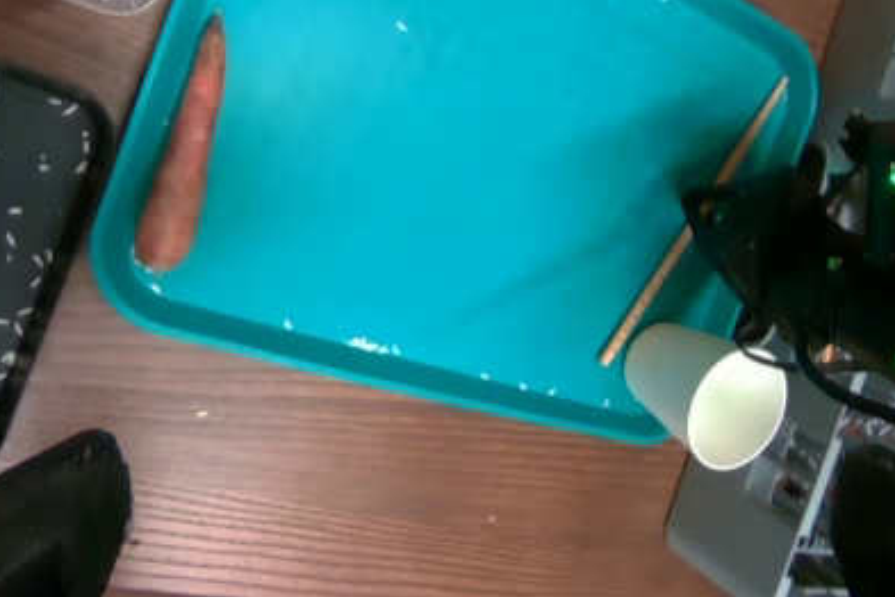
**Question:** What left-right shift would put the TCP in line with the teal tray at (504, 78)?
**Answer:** right 1.2 cm

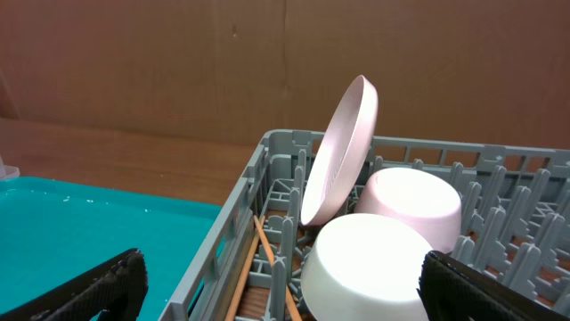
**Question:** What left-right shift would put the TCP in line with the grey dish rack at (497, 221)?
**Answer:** right 21.7 cm

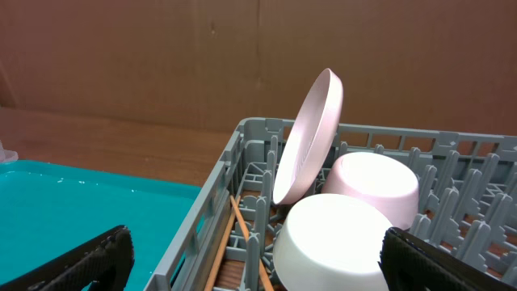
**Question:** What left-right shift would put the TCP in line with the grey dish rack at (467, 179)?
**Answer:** right 31.0 cm

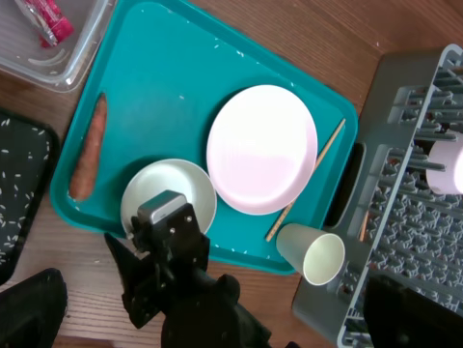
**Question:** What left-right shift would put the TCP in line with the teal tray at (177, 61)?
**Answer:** left 4.9 cm

